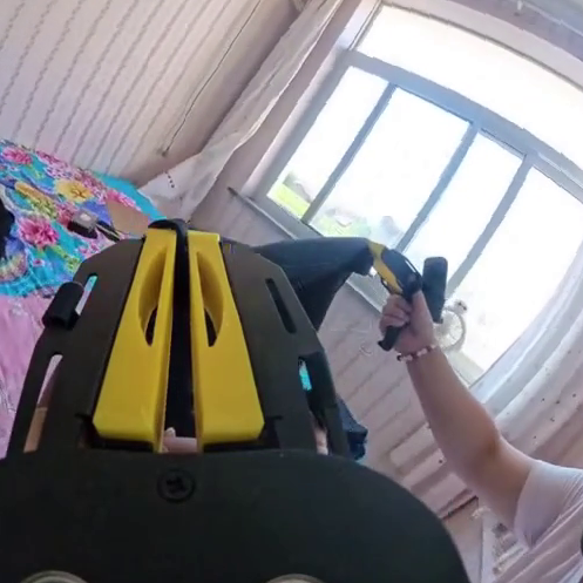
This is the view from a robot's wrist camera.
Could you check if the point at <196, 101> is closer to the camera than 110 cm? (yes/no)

no

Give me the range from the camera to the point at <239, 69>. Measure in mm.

2105 mm

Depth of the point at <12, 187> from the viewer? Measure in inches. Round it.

37 in

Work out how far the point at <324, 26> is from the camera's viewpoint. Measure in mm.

1996 mm

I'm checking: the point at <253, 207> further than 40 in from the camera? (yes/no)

yes

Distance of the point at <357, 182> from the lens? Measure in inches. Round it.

89 in

